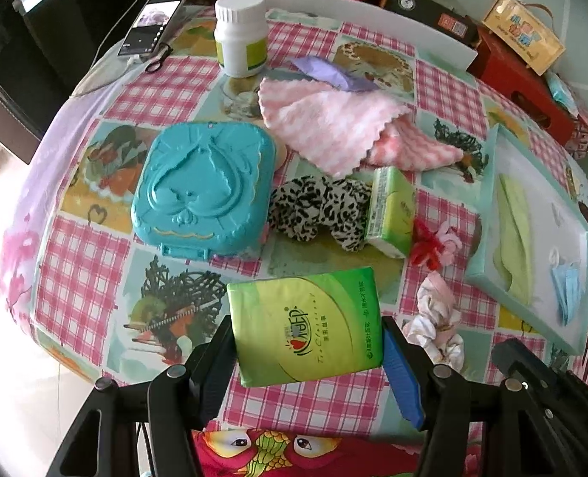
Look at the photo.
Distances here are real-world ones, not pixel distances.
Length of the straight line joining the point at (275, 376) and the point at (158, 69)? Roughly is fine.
My estimate is 37 centimetres.

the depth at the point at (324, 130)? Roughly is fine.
Somewhere near 24 centimetres.

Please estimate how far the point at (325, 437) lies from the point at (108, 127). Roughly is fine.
I'd say 38 centimetres.

